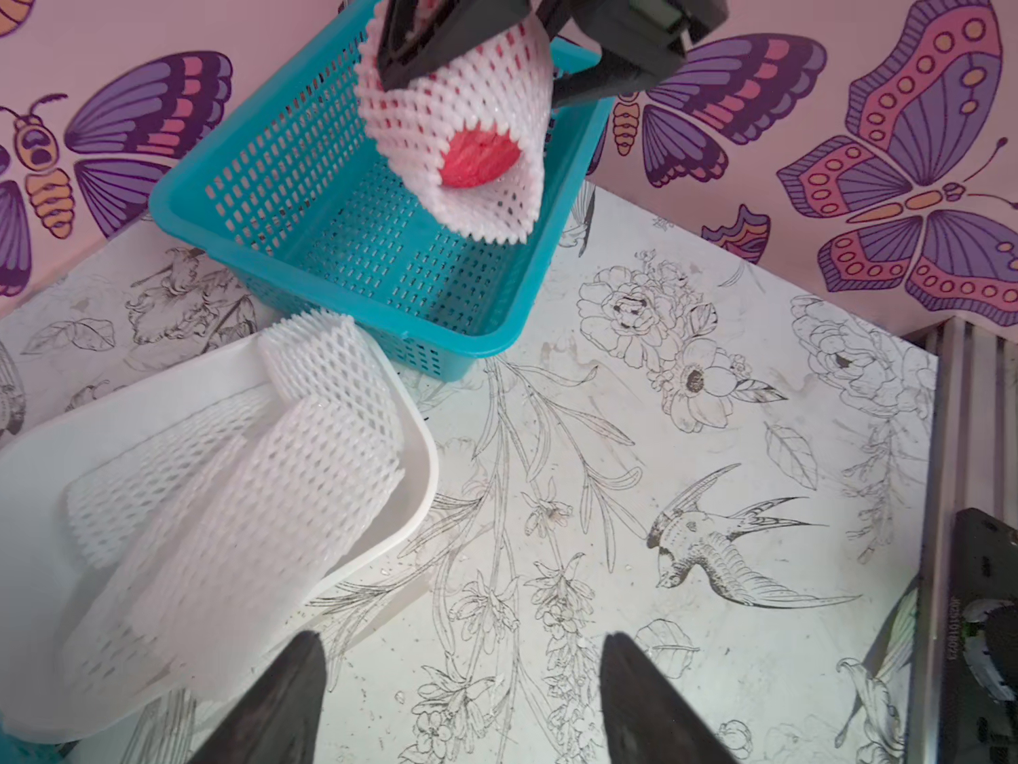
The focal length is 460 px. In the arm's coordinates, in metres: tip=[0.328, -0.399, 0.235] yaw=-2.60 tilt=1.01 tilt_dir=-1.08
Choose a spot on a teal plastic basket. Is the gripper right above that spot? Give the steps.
Teal plastic basket: pixel (286, 193)
Spot straight below the gripper: (437, 680)
Error right in the picture: about -0.143 m
Error up in the picture: about 0.344 m
Picture right, in the arm's axes = (cos(yaw), sin(yaw)) = (cos(-2.60), sin(-2.60)) = (-0.857, -0.516)
Picture up, in the arm's axes = (-sin(yaw), cos(yaw)) = (0.516, -0.857)
Move = error right * picture right + error up * picture up = -0.143 * (-0.857, -0.516) + 0.344 * (0.516, -0.857) = (0.300, -0.221) m
Goal = tip + move = (0.328, -0.399) + (0.300, -0.221) = (0.628, -0.620) m
Distance to move = sqrt(0.300^2 + (-0.221)^2) = 0.373 m
Lined up (within 0.02 m)? 0.373 >= 0.02, so no
